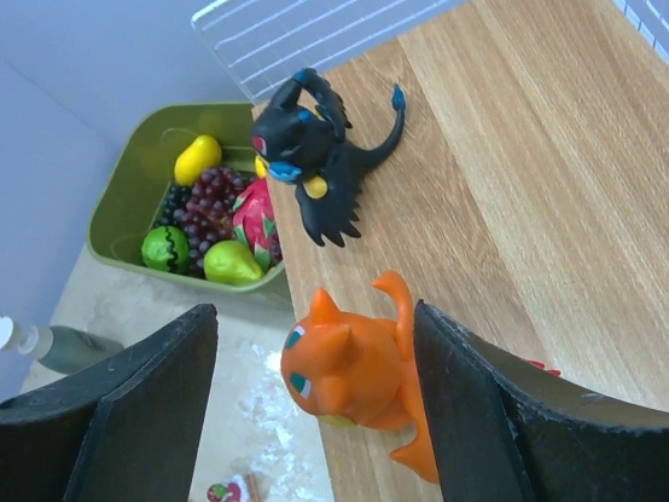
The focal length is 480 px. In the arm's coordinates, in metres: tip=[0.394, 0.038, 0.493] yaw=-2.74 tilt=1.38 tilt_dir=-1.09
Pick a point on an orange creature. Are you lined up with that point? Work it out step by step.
Orange creature: pixel (349, 370)
Where the gripper would land if it went straight down: (317, 312)
Offset right in the image ≈ 0.007 m
Offset up in the image ≈ -0.018 m
Image right, in the arm's axes = (cos(yaw), sin(yaw)) = (cos(-2.74), sin(-2.74)) = (-0.920, -0.391)
Image up, in the arm's axes = (-sin(yaw), cos(yaw)) = (0.391, -0.920)
Move = offset right × image right + offset up × image up = 0.007 × (-0.920, -0.391) + (-0.018) × (0.391, -0.920) = (-0.013, 0.014) m
New position = tip + move = (0.394, 0.038) + (-0.013, 0.014) = (0.381, 0.052) m
Distance to move = √((-0.013)² + 0.014²) = 0.019 m
Lined up (within 0.02 m)? 0.019 < 0.02, so yes
